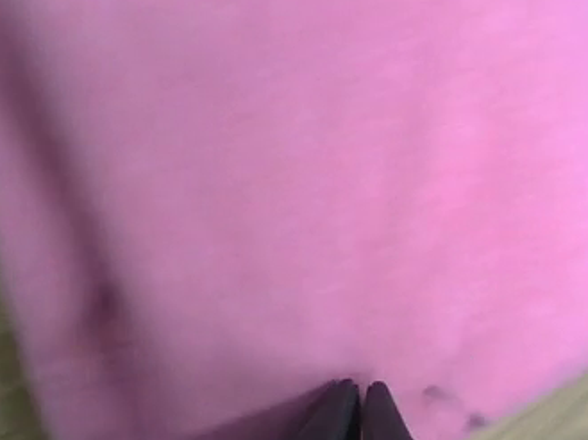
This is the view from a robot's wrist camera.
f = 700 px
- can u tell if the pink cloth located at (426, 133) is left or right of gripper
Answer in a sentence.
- Horizontally, the pink cloth located at (426, 133) is offset from the gripper to the right.
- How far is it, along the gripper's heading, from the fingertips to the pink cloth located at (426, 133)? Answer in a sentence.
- Counting only the direction the gripper points, the pink cloth located at (426, 133) is ahead of the jaw tips by 6.2 centimetres.
